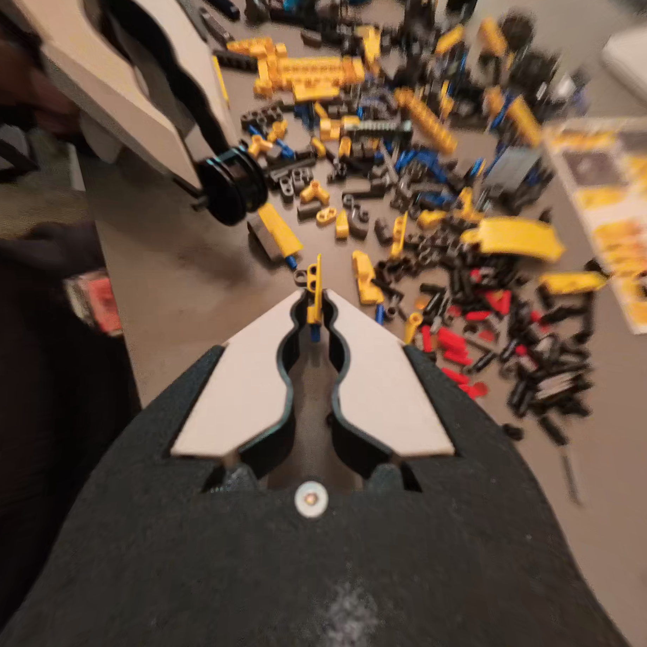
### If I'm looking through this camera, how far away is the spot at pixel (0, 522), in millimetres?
I'd estimate 145 millimetres.

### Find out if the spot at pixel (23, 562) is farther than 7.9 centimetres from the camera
yes

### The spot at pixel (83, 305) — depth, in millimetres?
262 millimetres or so.

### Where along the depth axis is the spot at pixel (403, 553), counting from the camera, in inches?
Around 1.8 inches.

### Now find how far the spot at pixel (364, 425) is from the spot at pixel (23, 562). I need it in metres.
Approximately 0.216 metres.

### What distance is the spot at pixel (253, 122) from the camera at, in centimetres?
21.4 centimetres or so.

